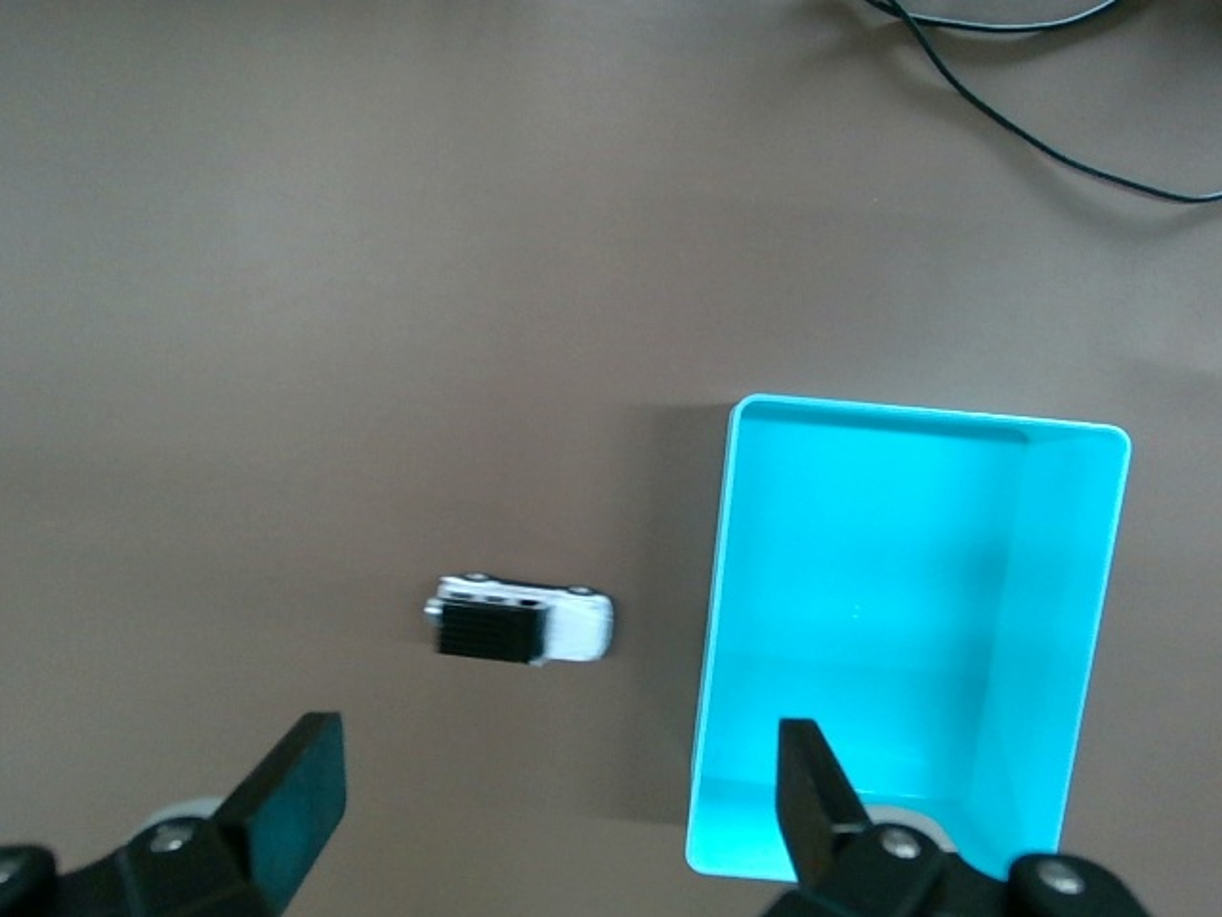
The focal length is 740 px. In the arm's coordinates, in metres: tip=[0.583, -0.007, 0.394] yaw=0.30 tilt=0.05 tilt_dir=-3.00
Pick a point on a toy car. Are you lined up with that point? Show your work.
Toy car: at (485, 616)
Spot straight below the gripper: (622, 483)
Error right in the image ≈ -0.100 m
Error up in the image ≈ -0.095 m
Image right, in the arm's axes = (cos(yaw), sin(yaw)) = (cos(0.30), sin(0.30)) = (0.955, 0.296)
Image up, in the arm's axes = (-sin(yaw), cos(yaw)) = (-0.296, 0.955)
Move = error right × image right + error up × image up = -0.100 × (0.955, 0.296) + (-0.095) × (-0.296, 0.955) = (-0.067, -0.120) m
Target = tip + move = (0.583, -0.007) + (-0.067, -0.120) = (0.516, -0.127) m
Distance to move = √((-0.067)² + (-0.120)²) = 0.137 m
Lined up (within 0.02 m)? 0.137 ≥ 0.02, so no
